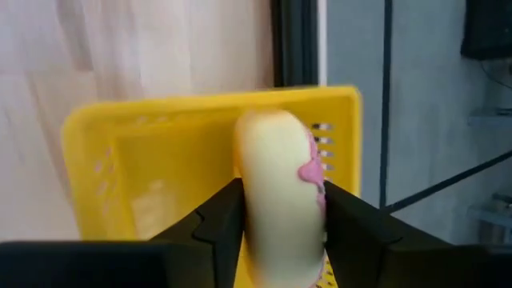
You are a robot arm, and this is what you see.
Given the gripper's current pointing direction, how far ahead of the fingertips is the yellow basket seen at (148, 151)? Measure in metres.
Still 0.023 m.
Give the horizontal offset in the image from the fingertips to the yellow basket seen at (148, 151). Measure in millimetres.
That's 64 mm left.
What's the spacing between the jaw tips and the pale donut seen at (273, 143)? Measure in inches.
roughly 1.2 in
